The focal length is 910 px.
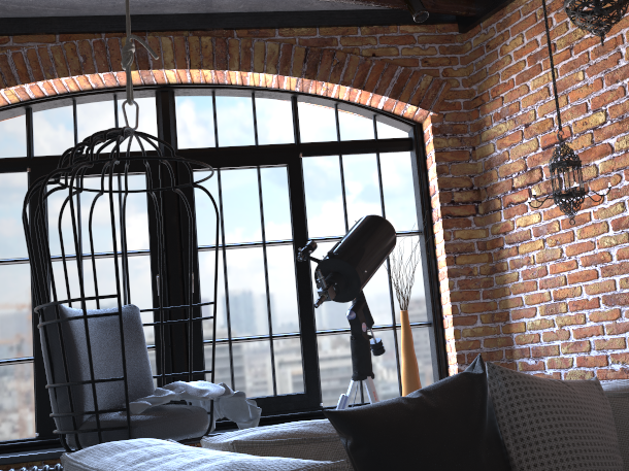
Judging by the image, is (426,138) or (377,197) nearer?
(426,138)

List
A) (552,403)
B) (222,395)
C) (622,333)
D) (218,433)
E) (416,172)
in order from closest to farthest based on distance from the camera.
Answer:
(552,403)
(222,395)
(622,333)
(218,433)
(416,172)

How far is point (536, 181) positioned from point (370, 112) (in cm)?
116

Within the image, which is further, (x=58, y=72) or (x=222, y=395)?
(x=58, y=72)

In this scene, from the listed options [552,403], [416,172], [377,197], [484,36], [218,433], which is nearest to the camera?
[552,403]

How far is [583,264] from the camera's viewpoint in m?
4.22

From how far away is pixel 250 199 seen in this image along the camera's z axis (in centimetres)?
4330

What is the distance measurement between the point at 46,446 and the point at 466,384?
318 centimetres

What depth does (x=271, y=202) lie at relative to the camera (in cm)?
4333

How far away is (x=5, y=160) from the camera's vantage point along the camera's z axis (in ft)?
16.6

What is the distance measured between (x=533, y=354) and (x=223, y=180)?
39.3m

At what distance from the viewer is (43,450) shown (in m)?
4.67

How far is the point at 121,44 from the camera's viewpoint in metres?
4.89

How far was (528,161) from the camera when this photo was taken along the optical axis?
4.59 meters

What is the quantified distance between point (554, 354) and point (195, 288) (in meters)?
1.93

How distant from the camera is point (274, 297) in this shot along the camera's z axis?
4268cm

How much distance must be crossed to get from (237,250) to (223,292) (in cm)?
201

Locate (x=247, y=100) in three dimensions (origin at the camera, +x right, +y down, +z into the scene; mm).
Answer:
(-3164, -6474, 44008)

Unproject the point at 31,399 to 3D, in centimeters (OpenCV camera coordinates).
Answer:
(-1204, 699, 4048)

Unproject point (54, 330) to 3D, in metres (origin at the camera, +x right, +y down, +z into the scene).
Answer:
(-0.88, 0.32, 3.21)

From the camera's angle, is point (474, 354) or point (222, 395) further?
point (474, 354)

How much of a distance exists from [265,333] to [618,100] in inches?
1533

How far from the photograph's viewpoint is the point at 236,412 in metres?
3.56
